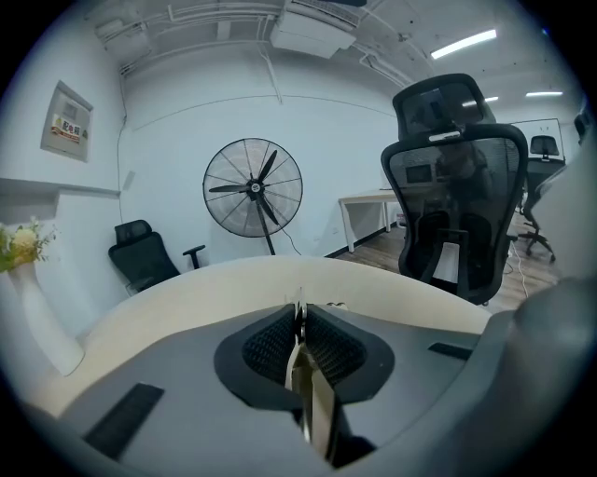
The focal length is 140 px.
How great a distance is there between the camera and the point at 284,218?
1.221 m

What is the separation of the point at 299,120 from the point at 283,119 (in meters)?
0.218

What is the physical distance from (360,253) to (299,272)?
1.803 m

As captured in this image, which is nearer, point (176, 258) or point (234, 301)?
point (234, 301)

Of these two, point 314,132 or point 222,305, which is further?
point 314,132

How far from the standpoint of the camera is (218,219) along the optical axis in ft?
3.387

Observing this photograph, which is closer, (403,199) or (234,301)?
(234,301)

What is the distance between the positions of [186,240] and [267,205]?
2.996 feet

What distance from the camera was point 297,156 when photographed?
150.5cm

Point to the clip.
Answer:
(298, 312)

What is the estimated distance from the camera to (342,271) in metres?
0.260

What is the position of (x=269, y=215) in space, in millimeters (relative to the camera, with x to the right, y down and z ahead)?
(-248, -174, 1181)

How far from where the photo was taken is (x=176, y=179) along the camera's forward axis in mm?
1066

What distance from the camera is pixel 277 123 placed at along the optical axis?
1353 millimetres

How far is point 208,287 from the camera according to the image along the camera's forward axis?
12.94 inches

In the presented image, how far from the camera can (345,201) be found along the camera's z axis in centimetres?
173.9

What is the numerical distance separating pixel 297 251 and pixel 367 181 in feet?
4.969

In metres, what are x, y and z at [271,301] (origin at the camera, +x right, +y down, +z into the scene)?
(-0.046, 0.115, 0.231)
